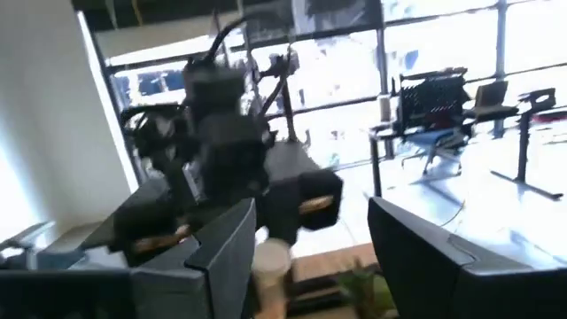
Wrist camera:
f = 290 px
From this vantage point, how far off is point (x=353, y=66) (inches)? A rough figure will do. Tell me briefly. The distance between the lens and point (x=353, y=66) is 132 in.
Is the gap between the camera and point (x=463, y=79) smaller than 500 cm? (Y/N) Y.
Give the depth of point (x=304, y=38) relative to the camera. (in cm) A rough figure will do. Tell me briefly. Looking through the camera, point (x=304, y=38) is about 322 cm away.
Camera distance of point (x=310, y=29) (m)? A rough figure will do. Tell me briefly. The distance from the camera to point (x=310, y=29) is 3.19 m.
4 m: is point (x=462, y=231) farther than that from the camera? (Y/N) N.
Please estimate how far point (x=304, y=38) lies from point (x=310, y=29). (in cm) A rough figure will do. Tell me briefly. The segment joining point (x=304, y=38) and point (x=310, y=29) has a length of 11 cm.
